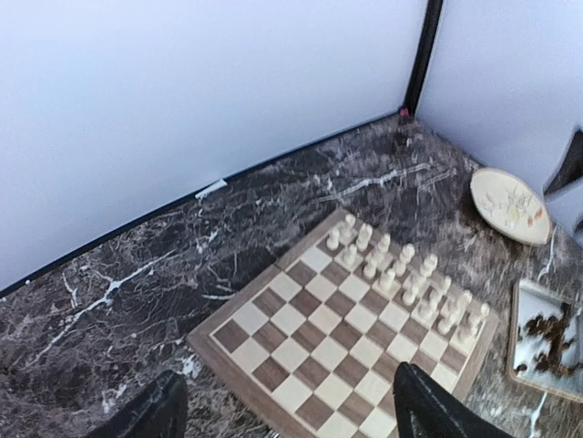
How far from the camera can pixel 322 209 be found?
49.8 centimetres

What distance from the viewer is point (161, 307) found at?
371mm

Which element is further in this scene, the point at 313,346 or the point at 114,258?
the point at 114,258

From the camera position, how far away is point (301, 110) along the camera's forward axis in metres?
0.577

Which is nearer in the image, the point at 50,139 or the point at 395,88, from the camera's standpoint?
the point at 50,139

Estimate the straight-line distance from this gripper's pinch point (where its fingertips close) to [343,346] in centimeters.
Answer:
25.3

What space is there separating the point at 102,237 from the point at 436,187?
602 millimetres

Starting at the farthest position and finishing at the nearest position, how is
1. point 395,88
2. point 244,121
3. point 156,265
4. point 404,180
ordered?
1. point 395,88
2. point 404,180
3. point 244,121
4. point 156,265

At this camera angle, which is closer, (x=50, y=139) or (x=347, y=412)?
(x=347, y=412)

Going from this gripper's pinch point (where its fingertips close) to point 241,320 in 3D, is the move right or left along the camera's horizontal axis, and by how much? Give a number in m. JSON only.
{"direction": "left", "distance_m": 0.050}

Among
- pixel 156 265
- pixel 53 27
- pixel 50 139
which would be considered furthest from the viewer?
pixel 156 265

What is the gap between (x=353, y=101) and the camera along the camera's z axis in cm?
65.4

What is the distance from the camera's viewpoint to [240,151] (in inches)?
21.64

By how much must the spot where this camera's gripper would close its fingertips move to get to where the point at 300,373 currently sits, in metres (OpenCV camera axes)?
(0.015, 0.107, 0.209)

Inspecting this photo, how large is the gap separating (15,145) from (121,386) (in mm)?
326

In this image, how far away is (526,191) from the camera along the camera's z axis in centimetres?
52.9

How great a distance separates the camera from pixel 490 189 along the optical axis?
0.535 m

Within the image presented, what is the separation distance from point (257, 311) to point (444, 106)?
0.707 metres

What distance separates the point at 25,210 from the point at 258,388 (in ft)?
1.297

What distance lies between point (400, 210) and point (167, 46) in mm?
436

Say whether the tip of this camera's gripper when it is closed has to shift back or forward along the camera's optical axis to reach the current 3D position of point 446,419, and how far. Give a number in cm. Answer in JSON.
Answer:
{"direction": "back", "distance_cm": 3.5}

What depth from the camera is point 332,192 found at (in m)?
0.526

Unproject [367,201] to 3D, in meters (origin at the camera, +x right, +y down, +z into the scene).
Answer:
(0.141, -0.032, 0.514)

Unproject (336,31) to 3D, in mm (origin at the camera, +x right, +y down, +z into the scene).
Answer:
(97, -346, 498)

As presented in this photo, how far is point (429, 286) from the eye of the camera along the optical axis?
0.376 metres

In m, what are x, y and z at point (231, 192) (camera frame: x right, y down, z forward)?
(-0.087, -0.047, 0.518)

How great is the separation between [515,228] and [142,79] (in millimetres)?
656
